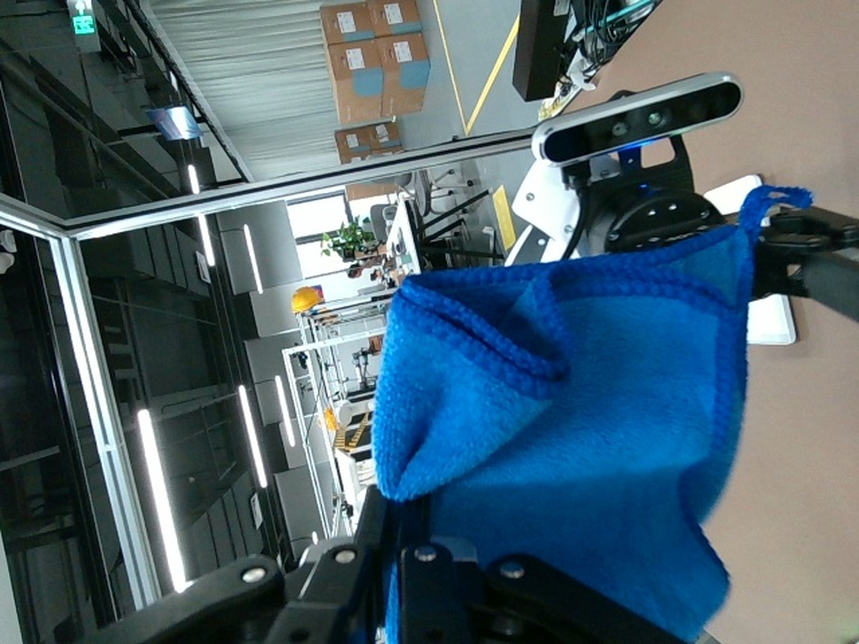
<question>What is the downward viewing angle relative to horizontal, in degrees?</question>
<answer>8°.</answer>
